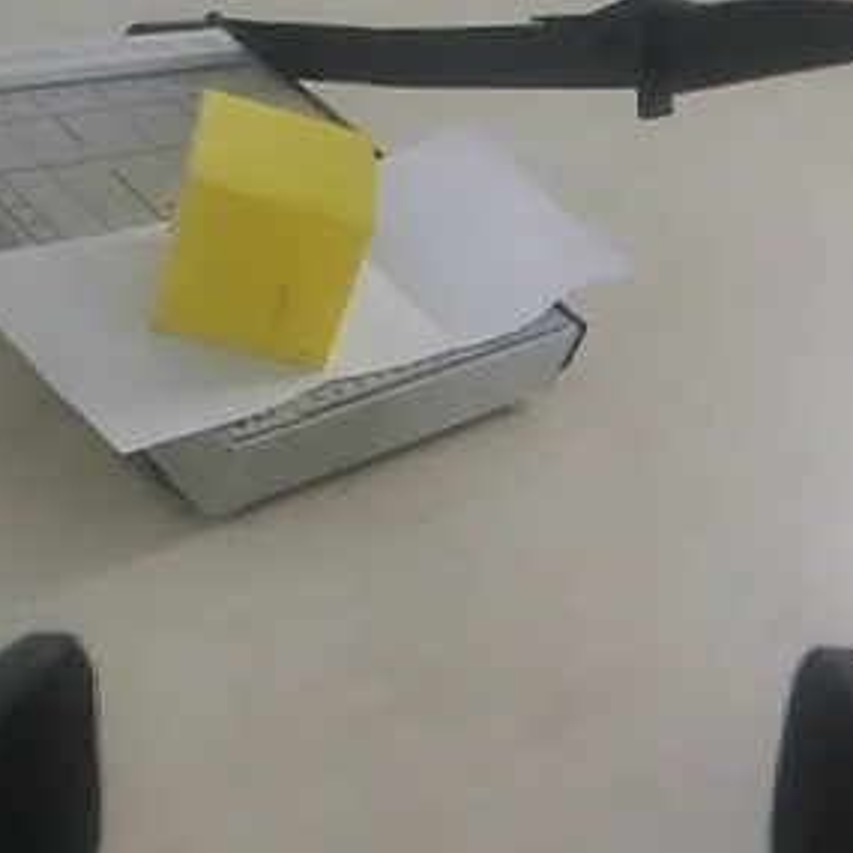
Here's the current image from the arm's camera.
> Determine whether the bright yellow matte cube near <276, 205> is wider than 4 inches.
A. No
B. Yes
A.
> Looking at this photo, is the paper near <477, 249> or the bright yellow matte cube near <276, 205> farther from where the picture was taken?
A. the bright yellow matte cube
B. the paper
B.
